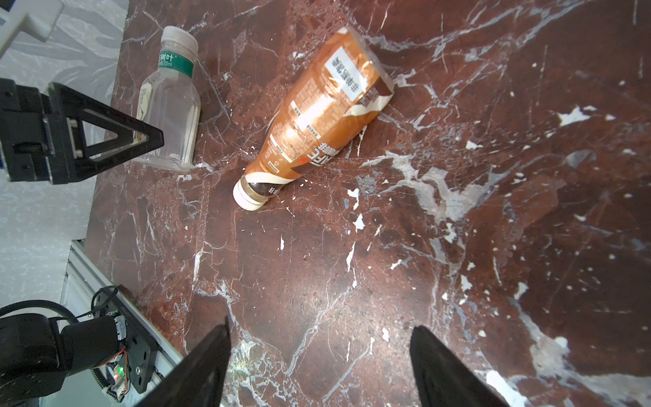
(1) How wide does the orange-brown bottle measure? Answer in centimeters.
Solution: 5 cm
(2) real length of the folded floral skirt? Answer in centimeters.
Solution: no folded floral skirt in this image
